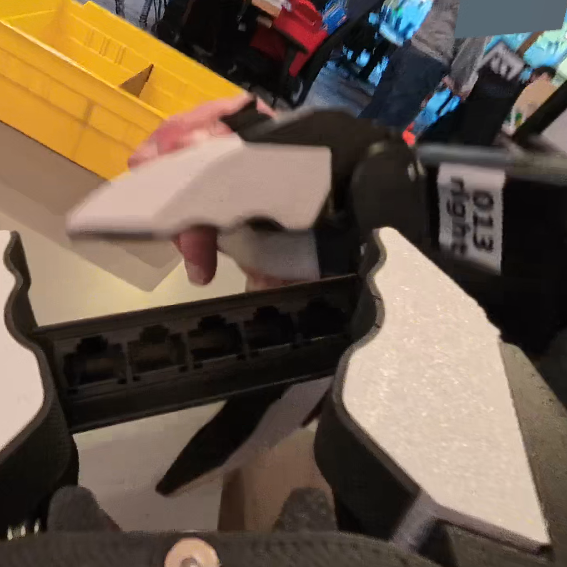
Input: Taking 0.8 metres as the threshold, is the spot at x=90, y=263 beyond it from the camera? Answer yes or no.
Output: No
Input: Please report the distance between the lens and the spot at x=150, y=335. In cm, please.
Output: 10.0 centimetres
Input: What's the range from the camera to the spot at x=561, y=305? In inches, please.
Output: 6.8 inches
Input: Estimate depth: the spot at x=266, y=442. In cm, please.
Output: 16.0 centimetres
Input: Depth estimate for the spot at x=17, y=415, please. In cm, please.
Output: 6.4 centimetres
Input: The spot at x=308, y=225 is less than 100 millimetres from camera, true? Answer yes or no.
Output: No
